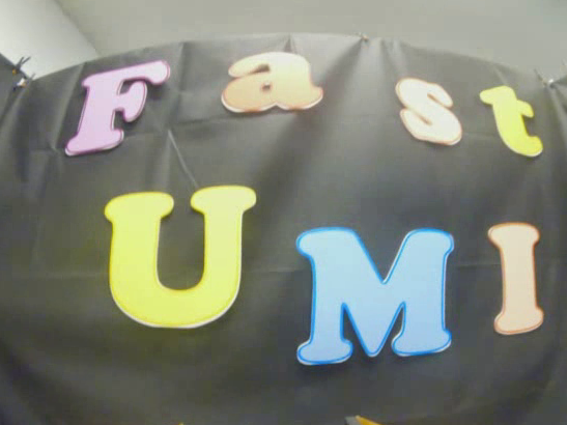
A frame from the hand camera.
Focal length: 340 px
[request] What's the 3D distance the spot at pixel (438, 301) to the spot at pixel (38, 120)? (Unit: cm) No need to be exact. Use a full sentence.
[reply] The segment joining the spot at pixel (438, 301) and the spot at pixel (38, 120) has a length of 130cm.
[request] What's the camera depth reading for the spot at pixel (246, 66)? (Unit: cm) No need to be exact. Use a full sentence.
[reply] The range from the camera to the spot at pixel (246, 66) is 89cm.
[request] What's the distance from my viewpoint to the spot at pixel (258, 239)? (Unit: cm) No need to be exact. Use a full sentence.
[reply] The camera sees the spot at pixel (258, 239) at a depth of 73cm.
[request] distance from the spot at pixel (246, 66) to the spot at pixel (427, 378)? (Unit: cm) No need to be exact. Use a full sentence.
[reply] The distance of the spot at pixel (246, 66) from the spot at pixel (427, 378) is about 105cm.
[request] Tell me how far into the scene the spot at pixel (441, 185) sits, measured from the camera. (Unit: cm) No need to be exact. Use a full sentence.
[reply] The spot at pixel (441, 185) sits 79cm from the camera.
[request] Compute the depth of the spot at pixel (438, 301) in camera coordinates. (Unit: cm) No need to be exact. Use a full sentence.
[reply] The camera sees the spot at pixel (438, 301) at a depth of 69cm.
